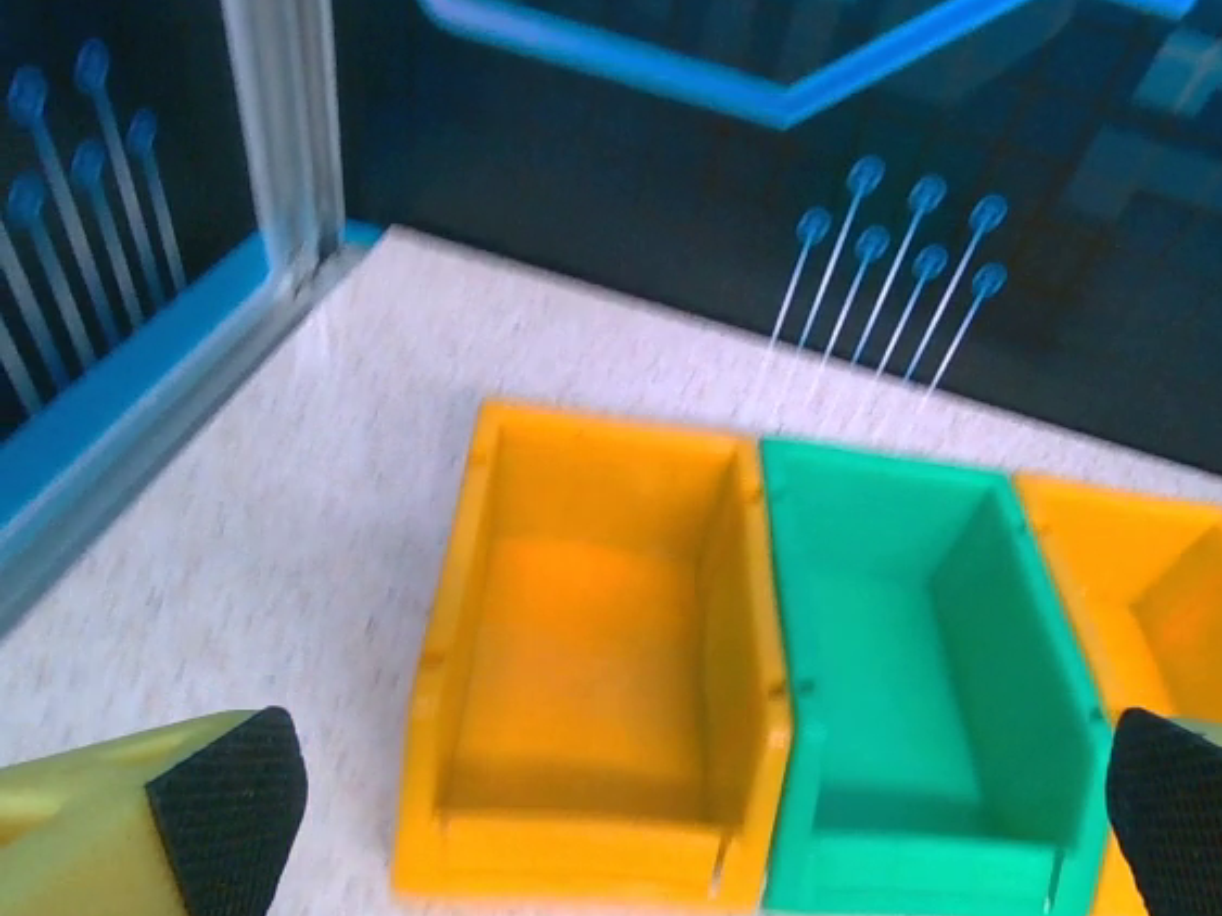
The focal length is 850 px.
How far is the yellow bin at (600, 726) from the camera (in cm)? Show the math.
Real size ≈ 18.1 cm
Edge pixels: (582, 898), (630, 423)
Apparent size = √((630 - 582)² + (898 - 423)²) = 477 px
Depth = focal length · real size / apparent size = 850 · 18.1 / 477 = 32.3 cm
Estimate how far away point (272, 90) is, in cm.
47.2
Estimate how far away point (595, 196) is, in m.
0.53
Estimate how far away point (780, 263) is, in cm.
53.2
